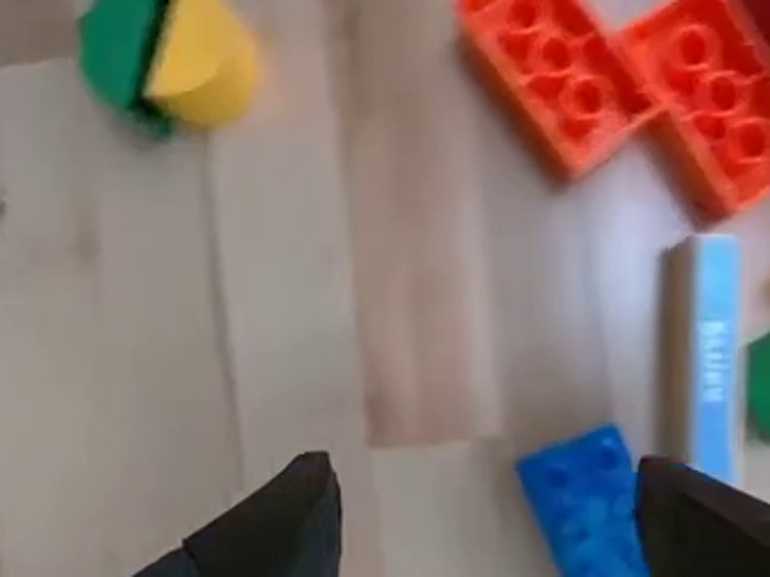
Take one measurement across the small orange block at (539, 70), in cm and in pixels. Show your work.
Actual size ≈ 3.4 cm
Opposite edges: (505, 97), (599, 25)
Apparent size = √((599 - 505)² + (97 - 25)²) = 118 px
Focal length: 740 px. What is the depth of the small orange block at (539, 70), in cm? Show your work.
Depth = focal length · actual size / apparent size = 740 · 3.4 / 118 = 21.3 cm
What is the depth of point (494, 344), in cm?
24.3
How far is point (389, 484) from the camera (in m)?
0.24
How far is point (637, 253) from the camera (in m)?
0.24
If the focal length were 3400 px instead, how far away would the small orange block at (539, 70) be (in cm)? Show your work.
Depth = focal length · actual size / apparent size = 3400 · 3.4 / 118 = 98.0 cm
